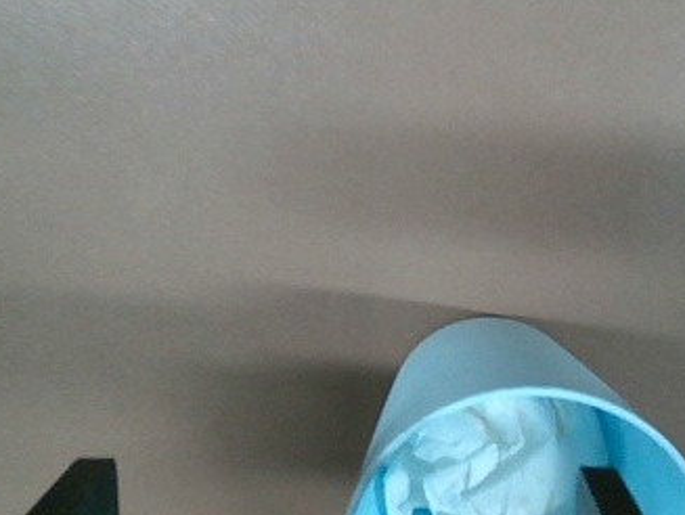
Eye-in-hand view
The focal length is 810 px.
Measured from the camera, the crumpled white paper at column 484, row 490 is 20.9 centimeters away.
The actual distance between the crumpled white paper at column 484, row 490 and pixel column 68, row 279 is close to 13.3 centimeters.
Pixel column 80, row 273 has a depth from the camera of 24.4 centimeters.
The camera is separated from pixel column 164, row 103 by 23.1 centimeters.
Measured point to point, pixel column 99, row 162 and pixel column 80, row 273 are 3.4 centimeters apart.
